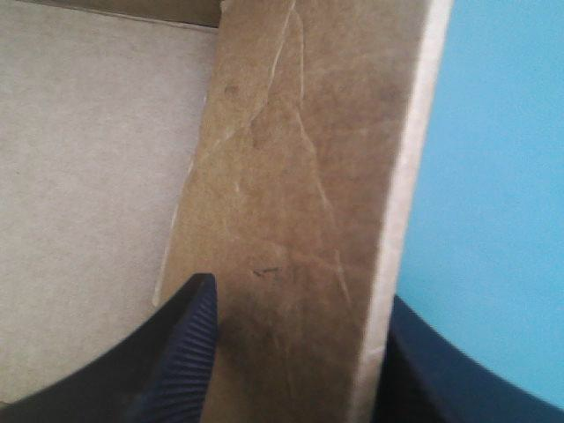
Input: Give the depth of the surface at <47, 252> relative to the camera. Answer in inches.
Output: about 7.8 in
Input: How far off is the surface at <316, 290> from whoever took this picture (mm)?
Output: about 92 mm
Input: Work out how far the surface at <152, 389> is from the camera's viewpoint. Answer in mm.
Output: about 67 mm
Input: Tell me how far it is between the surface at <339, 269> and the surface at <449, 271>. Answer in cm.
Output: about 11.8 cm
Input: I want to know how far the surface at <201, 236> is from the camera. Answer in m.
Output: about 0.155 m
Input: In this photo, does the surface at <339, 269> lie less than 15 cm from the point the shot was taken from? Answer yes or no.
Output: yes
